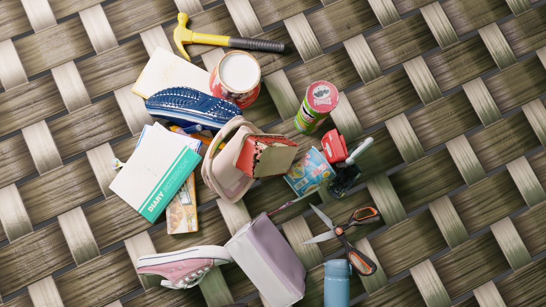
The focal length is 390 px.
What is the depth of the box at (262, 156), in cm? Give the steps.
Edges: (236, 156), (295, 156)
True size across the line of sight ≈ 13.6 cm
Size in the image = 295 - 236 = 59 px
Distance = focal length * true size / size in the image = 390 * 13.6 / 59 = 89.9 cm
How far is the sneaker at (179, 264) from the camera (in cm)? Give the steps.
Edges: (139, 274), (232, 258)
True size across the line of sight ≈ 22.7 cm
Size in the image = sqrt((232 - 139)^2 + (274 - 258)^2) = 94 px
Distance = focal length * true size / size in the image = 390 * 22.7 / 94 = 94.2 cm
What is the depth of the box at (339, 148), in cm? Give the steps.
Edges: (321, 141), (373, 141)
True size across the line of sight ≈ 12.7 cm
Size in the image = 373 - 321 = 52 px
Distance = focal length * true size / size in the image = 390 * 12.7 / 52 = 95.2 cm
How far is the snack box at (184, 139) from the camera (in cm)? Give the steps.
Edges: (139, 139), (202, 143)
True size across the line of sight ≈ 16.2 cm
Size in the image = sqrt((202 - 139)^2 + (143 - 139)^2) = 63 px
Distance = focal length * true size / size in the image = 390 * 16.2 / 63 = 100.3 cm
